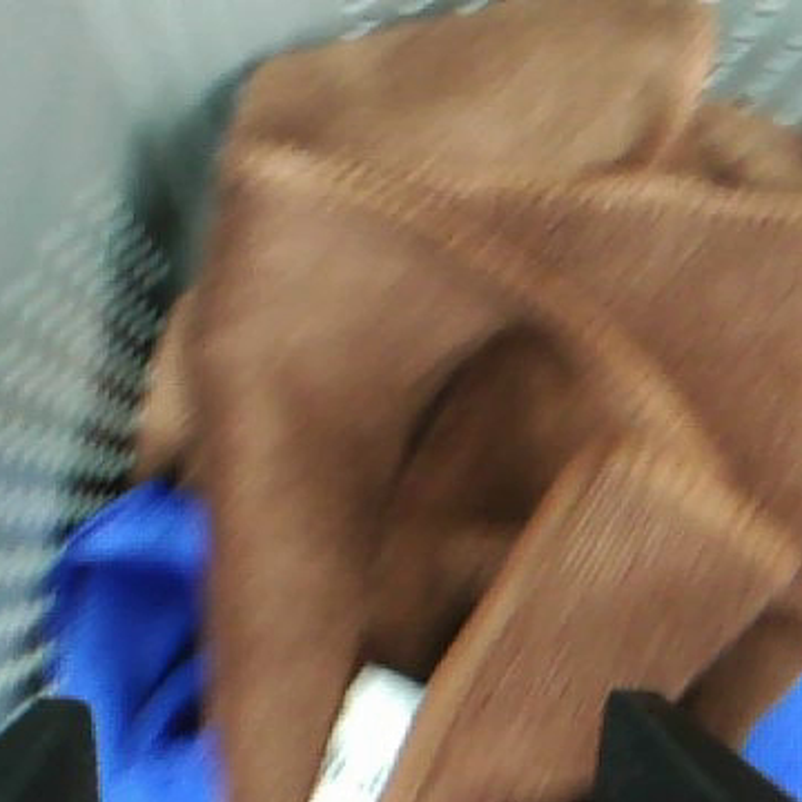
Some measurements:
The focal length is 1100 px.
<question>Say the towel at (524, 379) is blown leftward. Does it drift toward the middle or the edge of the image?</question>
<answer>The middle.</answer>
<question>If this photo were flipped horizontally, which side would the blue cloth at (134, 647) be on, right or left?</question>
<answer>Right.</answer>
